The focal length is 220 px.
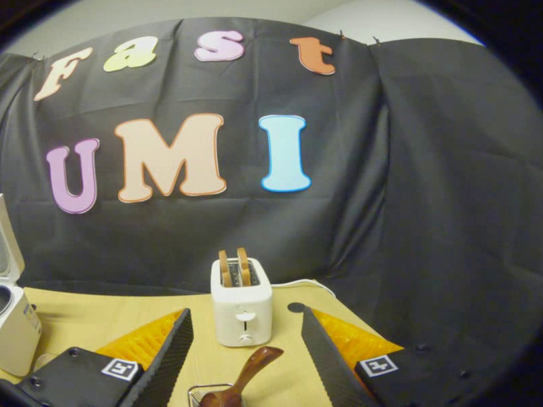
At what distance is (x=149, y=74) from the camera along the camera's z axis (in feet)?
1.970

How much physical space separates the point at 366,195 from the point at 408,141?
0.313 meters

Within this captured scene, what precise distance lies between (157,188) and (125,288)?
475 millimetres

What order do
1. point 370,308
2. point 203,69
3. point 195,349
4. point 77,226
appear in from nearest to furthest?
point 195,349
point 77,226
point 203,69
point 370,308

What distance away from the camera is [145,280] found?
678 millimetres

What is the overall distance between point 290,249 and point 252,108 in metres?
0.596

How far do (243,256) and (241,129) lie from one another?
19.52 inches

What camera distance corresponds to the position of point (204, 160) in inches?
27.49

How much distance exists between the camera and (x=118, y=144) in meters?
0.601

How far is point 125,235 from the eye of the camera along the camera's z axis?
0.643m

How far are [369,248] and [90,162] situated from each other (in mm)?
1154

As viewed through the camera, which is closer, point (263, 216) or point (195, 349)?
point (195, 349)

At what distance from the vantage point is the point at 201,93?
2.208 feet

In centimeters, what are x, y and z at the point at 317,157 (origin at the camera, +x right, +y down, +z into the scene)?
(17.6, -19.6, 79.1)

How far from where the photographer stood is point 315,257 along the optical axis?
0.794 metres

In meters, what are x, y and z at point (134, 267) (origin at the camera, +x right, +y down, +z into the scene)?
(-0.508, 0.262, 0.660)

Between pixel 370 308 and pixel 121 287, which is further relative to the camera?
pixel 370 308

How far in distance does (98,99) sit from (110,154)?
0.961ft

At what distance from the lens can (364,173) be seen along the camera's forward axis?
0.808 m

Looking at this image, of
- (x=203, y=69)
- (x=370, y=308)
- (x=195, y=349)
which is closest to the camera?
(x=195, y=349)

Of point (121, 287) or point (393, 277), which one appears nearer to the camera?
point (121, 287)

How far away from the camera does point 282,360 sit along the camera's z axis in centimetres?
35.9

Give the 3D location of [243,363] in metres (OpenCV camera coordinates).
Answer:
(-0.050, 0.386, 0.345)
